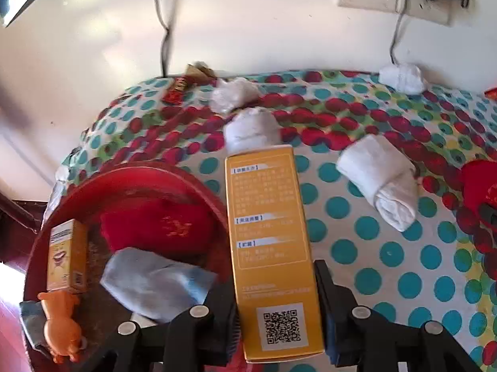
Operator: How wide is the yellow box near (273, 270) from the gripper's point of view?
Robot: 3 cm.
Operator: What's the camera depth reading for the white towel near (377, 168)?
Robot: 19 cm.
